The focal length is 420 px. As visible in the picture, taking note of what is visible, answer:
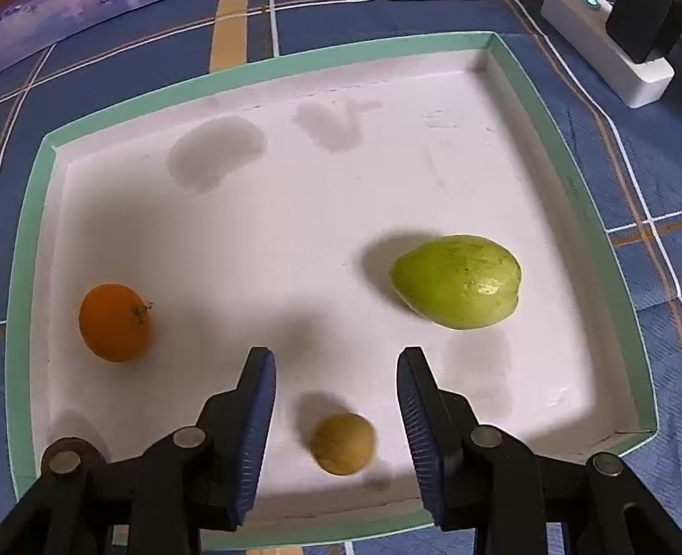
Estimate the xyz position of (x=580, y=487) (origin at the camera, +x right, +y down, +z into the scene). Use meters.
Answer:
(0.048, 0.043, 0.066)

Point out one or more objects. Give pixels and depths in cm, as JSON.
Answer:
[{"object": "large green guava-like fruit", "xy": [457, 282], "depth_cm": 15.3}, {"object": "small yellow-brown fruit", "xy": [343, 443], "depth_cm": 14.9}, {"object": "tray", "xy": [26, 220], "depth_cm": 19.1}, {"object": "white power strip", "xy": [607, 57], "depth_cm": 22.2}]

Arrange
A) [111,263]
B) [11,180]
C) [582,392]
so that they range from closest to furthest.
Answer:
1. [582,392]
2. [111,263]
3. [11,180]

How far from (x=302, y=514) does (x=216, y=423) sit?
10.3 cm

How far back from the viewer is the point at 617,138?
208 millimetres

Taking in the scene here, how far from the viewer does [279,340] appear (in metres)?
0.18

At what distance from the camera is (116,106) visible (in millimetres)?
208

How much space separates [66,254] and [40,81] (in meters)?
0.21

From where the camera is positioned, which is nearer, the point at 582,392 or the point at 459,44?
the point at 582,392

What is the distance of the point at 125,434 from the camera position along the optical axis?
0.573 feet

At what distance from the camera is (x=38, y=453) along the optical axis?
0.16 meters

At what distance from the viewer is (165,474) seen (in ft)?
0.22

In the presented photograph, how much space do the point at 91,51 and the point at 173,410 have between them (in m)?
0.32

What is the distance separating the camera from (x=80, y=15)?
0.947 feet

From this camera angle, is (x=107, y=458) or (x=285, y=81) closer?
(x=107, y=458)

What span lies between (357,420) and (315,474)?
0.04 metres

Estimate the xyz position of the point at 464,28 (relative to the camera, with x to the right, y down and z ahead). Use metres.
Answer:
(0.091, -0.179, 0.256)

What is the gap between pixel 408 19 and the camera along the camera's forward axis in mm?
260
